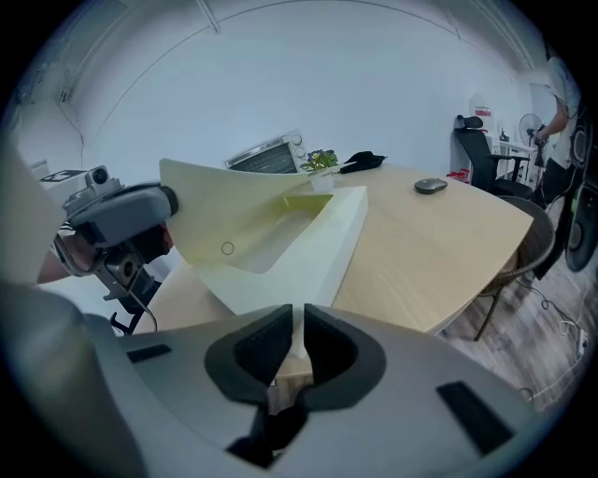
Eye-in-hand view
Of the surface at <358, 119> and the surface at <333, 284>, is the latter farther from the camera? No.
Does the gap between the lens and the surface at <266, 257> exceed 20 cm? Yes.
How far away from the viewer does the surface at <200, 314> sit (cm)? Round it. 21 cm.
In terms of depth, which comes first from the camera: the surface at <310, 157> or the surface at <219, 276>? The surface at <219, 276>.
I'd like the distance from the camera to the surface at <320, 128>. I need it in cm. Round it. 78 cm.
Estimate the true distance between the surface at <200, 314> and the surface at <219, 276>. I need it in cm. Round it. 13 cm.
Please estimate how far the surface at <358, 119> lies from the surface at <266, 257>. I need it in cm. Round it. 108 cm.
